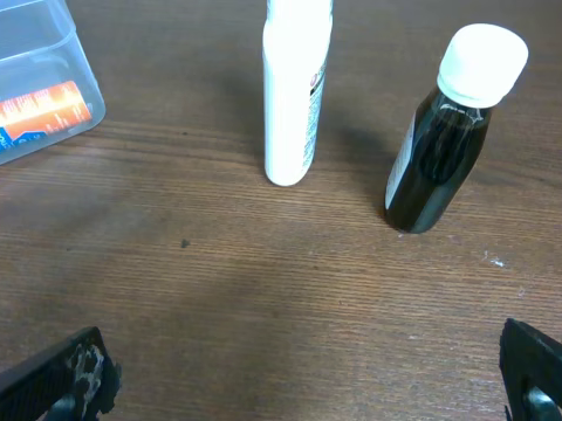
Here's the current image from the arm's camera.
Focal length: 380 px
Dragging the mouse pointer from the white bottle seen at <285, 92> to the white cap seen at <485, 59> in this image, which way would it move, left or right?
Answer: right
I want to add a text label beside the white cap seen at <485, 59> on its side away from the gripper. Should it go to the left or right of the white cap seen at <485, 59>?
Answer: right
